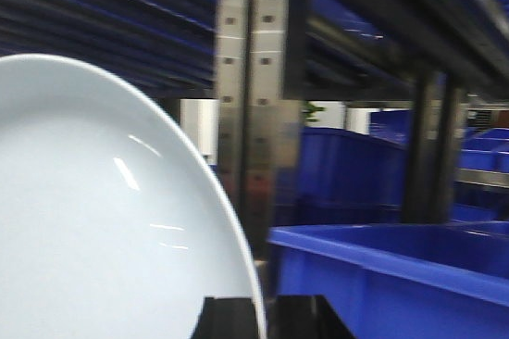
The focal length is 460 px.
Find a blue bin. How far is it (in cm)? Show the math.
Pixel: (348, 167)
Edges: (348, 202), (354, 133)
Size in pixels = sqrt((354 - 348)^2 + (202 - 133)^2) = 69 px
Real size: about 15.0 cm
Distance from the camera = focal length * real size / size in pixels = 460 * 15.0 / 69 = 100.0 cm
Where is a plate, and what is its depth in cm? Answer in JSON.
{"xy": [104, 231], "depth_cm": 16.2}
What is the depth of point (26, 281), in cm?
17.3
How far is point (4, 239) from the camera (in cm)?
17.4
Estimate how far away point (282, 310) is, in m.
0.106
